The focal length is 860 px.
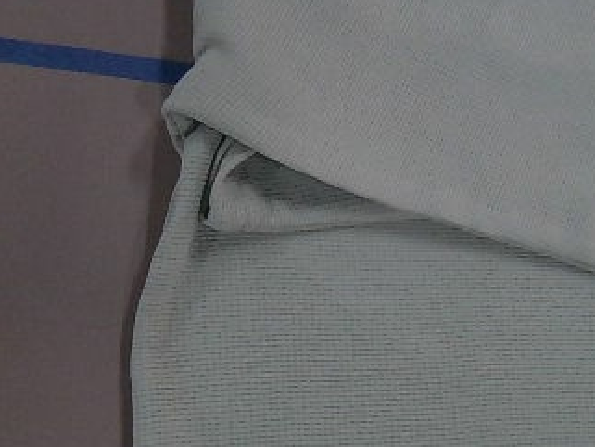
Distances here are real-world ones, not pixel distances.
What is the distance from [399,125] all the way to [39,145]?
13.9cm

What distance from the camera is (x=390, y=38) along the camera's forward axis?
36.5 centimetres

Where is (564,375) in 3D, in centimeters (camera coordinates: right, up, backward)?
(10.8, -6.1, -33.8)

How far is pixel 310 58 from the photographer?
0.36m

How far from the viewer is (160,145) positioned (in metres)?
0.34

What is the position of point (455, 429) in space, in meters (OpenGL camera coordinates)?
(0.061, -0.079, -0.326)

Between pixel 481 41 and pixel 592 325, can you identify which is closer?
pixel 592 325

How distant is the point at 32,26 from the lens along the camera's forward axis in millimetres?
347

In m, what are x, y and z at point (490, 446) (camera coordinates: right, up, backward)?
(0.074, -0.086, -0.326)

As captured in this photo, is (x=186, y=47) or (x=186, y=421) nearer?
(x=186, y=421)

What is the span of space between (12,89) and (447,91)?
0.17 m

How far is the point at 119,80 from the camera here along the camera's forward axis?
347 mm

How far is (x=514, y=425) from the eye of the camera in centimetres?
33.0

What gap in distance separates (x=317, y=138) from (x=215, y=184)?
45mm

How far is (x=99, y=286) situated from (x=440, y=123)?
0.493 ft

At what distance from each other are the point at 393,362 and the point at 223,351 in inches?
2.56

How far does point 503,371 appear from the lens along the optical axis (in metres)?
0.34

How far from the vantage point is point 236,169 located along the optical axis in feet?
1.10

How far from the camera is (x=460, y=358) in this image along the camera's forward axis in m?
0.33

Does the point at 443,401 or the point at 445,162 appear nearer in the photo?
the point at 443,401

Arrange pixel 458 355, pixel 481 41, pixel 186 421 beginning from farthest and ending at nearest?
pixel 481 41 → pixel 458 355 → pixel 186 421

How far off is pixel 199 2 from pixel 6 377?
16.3 cm

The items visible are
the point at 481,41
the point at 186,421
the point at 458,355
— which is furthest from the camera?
the point at 481,41
